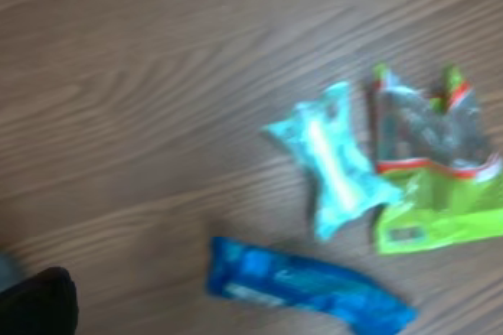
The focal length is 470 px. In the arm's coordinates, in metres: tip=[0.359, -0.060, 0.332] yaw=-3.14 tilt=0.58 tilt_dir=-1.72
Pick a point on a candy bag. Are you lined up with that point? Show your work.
Candy bag: at (316, 132)
Where the gripper would land: (277, 208)
Gap right in the picture ≈ 0.031 m
Gap up in the picture ≈ 0.067 m
Picture right, in the arm's axes = (cos(yaw), sin(yaw)) = (cos(-3.14), sin(-3.14)) = (-1.000, -0.002)
Picture up, in the arm's axes = (-sin(yaw), cos(yaw)) = (0.002, -1.000)
Move = gap right × picture right + gap up × picture up = 0.031 × (-1.000, -0.002) + 0.067 × (0.002, -1.000) = (-0.031, -0.067) m
Goal = tip + move = (0.359, -0.060) + (-0.031, -0.067) = (0.328, -0.127) m
Length of the move = √((-0.031)² + (-0.067)²) = 0.074 m
Lined up (within 0.02 m)? 0.074 ≥ 0.02, so no
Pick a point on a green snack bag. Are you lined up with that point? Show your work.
Green snack bag: at (460, 207)
Where the gripper would land: (277, 208)
Gap right in the picture ≈ 0.163 m
Gap up in the picture ≈ 0.004 m
Picture right, in the arm's axes = (cos(yaw), sin(yaw)) = (cos(-3.14), sin(-3.14)) = (-1.000, -0.002)
Picture up, in the arm's axes = (-sin(yaw), cos(yaw)) = (0.002, -1.000)
Move = gap right × picture right + gap up × picture up = 0.163 × (-1.000, -0.002) + 0.004 × (0.002, -1.000) = (-0.163, -0.004) m
Goal = tip + move = (0.359, -0.060) + (-0.163, -0.004) = (0.196, -0.064) m
Length of the move = √((-0.163)² + (-0.004)²) = 0.163 m
Lined up (within 0.02 m)? 0.163 ≥ 0.02, so no
